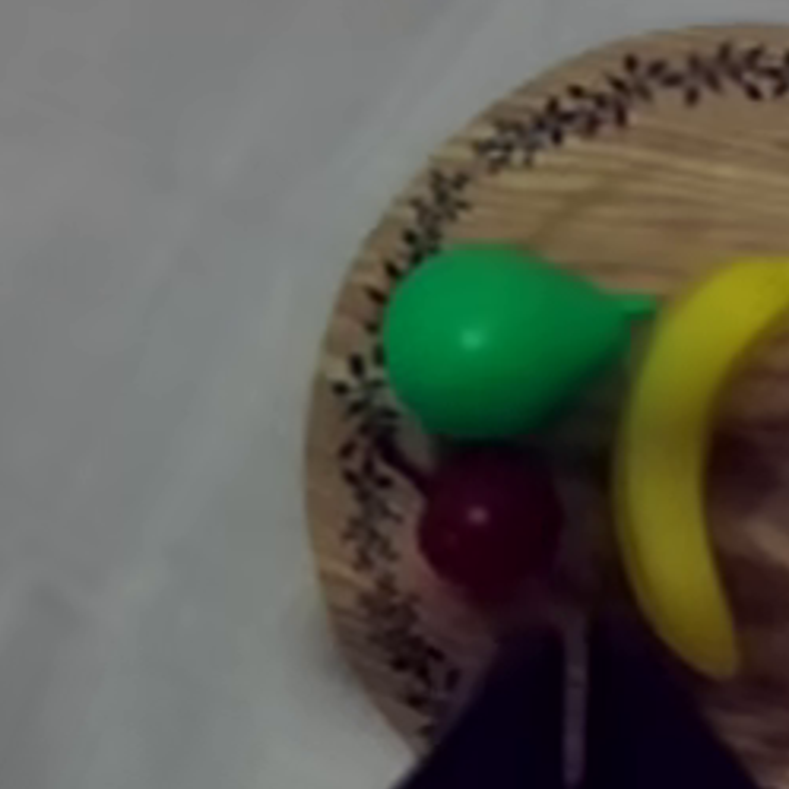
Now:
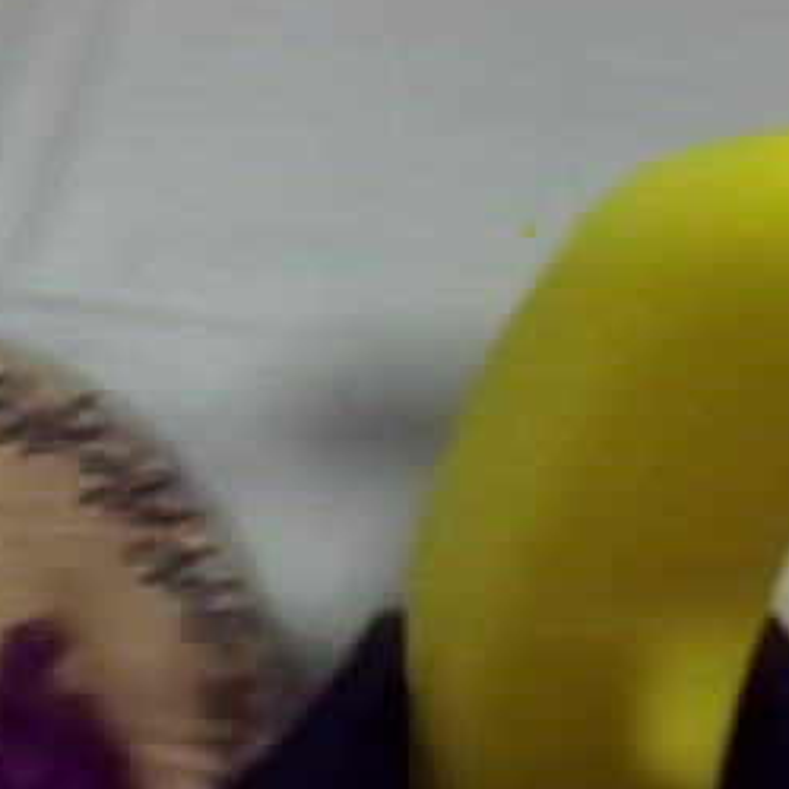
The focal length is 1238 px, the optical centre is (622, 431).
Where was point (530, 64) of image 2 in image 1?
out of view
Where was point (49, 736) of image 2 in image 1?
out of view
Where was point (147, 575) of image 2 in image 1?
out of view
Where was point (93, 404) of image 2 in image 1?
out of view
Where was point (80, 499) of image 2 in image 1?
out of view
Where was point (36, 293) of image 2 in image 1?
out of view
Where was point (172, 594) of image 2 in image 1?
out of view
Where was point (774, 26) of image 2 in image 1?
out of view
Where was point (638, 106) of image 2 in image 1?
out of view
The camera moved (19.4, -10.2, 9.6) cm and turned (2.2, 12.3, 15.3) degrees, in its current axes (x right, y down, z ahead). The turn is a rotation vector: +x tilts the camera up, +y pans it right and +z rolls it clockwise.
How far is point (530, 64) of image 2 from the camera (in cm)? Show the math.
In image 1: out of view, so can't triangulate
Estimated depth ≈ 38.8 cm
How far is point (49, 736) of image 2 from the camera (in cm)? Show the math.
In image 1: out of view, so can't triangulate
Estimated depth ≈ 29.3 cm
